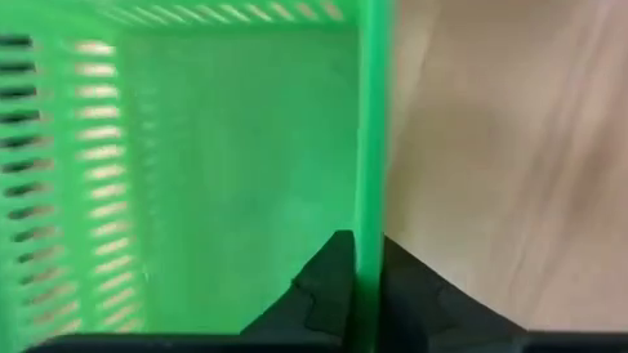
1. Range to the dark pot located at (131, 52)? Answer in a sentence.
This photo doesn't show any dark pot.
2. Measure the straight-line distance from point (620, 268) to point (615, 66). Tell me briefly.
Somewhere around 2.7 inches.
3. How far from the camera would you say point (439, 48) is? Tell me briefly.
About 5.8 inches.
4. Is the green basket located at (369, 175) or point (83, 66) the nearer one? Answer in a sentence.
It's the green basket located at (369, 175).
